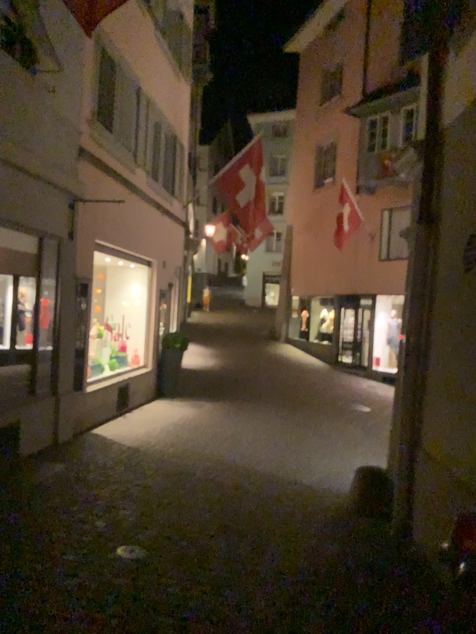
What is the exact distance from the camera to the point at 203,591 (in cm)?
308

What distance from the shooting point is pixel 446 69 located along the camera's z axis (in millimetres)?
4191

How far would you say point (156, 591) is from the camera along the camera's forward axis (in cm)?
304

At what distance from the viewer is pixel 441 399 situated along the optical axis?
397 cm

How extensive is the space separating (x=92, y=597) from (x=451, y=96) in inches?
172

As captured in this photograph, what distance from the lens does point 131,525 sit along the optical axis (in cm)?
401

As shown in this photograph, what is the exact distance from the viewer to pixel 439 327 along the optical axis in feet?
13.6

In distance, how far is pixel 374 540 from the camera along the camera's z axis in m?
4.02

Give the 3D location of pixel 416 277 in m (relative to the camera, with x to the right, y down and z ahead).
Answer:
(1.53, -0.28, 4.42)

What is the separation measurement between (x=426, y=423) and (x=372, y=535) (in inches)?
39.5

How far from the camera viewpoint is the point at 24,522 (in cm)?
381

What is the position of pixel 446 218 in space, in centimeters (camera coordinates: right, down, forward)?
(169, -75, 420)

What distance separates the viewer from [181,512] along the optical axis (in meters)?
4.43

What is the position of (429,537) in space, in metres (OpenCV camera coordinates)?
(1.31, 1.56, 3.55)
